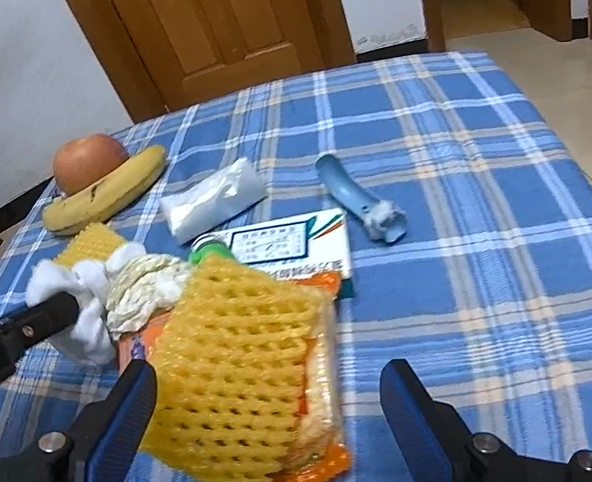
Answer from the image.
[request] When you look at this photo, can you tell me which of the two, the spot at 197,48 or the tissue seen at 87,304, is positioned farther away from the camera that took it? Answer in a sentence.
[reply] Comparing the spot at 197,48 with the tissue seen at 87,304, the object at greater depth is the spot at 197,48.
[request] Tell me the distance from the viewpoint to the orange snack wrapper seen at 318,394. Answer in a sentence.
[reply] The depth at the orange snack wrapper seen at 318,394 is 14.4 centimeters.
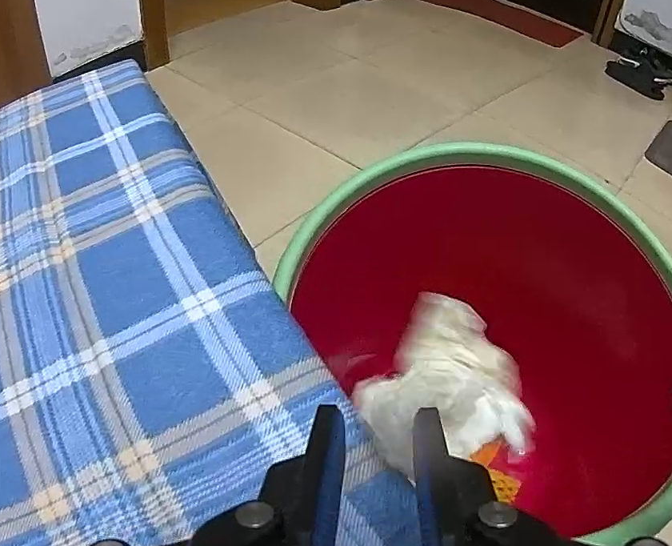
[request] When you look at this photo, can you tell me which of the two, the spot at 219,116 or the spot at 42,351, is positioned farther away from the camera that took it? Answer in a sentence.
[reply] Comparing the spot at 219,116 with the spot at 42,351, the object at greater depth is the spot at 219,116.
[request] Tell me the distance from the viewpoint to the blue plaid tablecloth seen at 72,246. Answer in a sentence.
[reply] The depth at the blue plaid tablecloth seen at 72,246 is 21.1 centimeters.
